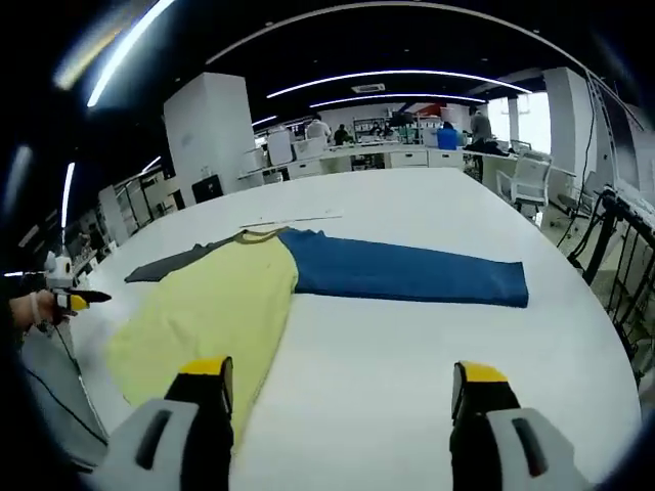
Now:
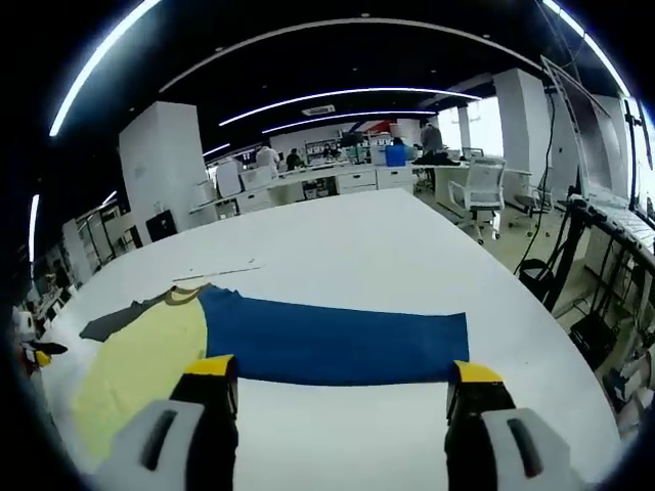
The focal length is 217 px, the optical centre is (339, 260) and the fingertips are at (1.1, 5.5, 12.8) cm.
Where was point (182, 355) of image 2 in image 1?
[267, 283]
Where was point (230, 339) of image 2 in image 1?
[321, 267]
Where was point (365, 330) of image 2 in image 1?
[443, 265]
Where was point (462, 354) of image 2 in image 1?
[520, 292]
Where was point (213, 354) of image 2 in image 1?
[305, 279]
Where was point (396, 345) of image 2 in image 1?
[469, 277]
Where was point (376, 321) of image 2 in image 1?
[450, 260]
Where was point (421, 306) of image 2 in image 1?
[484, 255]
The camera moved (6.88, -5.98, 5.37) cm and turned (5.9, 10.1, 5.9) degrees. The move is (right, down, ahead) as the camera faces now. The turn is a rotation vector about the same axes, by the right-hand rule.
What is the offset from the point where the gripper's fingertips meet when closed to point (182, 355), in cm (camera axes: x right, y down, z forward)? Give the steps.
Same point in image 1: (267, 283)
Lens distortion: too large to triangulate
Estimated depth ≈ 22.7 cm
Right of the camera ≈ -22.4 cm
Down from the camera ≈ 13.5 cm
From the fingertips = (right, down, depth) - fingertips = (-22.4, 13.5, 22.7) - (1.1, 5.5, 12.8) = (-23.5, 8.0, 9.9) cm
Would the fingertips close on that exact spot? no
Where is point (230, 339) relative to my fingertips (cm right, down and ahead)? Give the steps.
Same point in image 1: (321, 267)
Lens distortion: too large to triangulate
Estimated depth ≈ 25.5 cm
Right of the camera ≈ -14.9 cm
Down from the camera ≈ 10.7 cm
From the fingertips = (right, down, depth) - fingertips = (-14.9, 10.7, 25.5) - (1.1, 5.5, 12.8) = (-16.0, 5.2, 12.7) cm
Would the fingertips close on that exact spot? no
